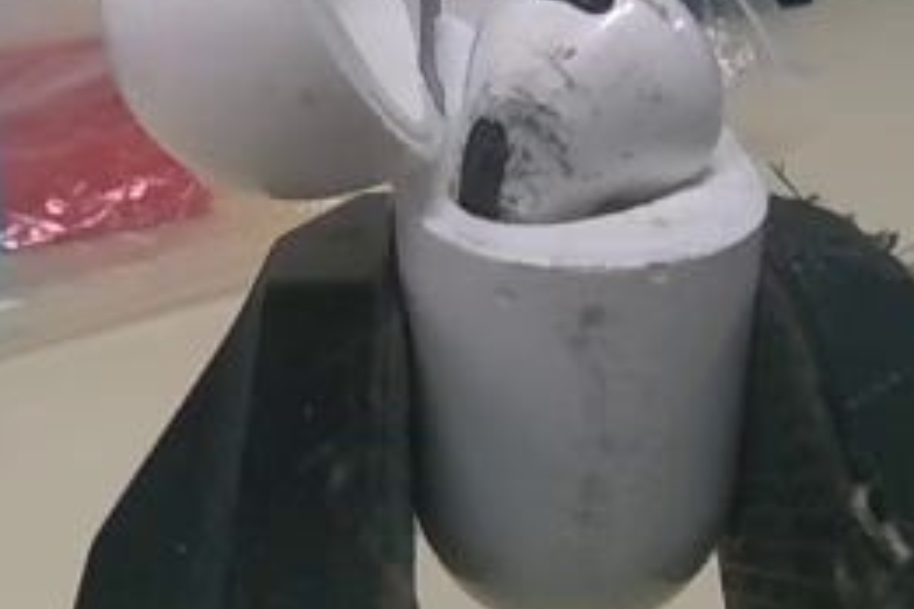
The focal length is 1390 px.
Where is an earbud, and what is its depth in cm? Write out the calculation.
Position in the image: (597, 89)
Edge pixels: (464, 89), (723, 89)
Span in pixels = 723 - 464 = 259 px
Real span ≈ 1.4 cm
Distance = focal length · real span / span in pixels = 1390 · 1.4 / 259 = 7.5 cm
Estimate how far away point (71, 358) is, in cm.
39.5
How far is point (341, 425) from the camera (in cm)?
6.6
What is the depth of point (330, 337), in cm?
7.1
